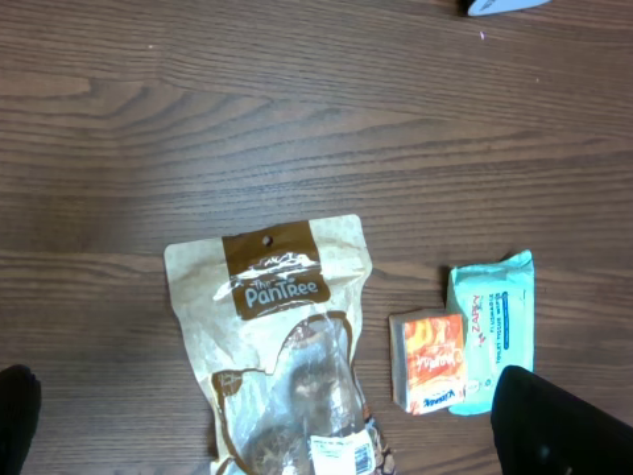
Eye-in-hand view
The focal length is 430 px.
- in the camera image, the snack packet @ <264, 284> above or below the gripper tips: above
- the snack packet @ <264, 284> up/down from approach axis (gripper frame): down 93 mm
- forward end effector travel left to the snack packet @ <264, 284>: 191 mm
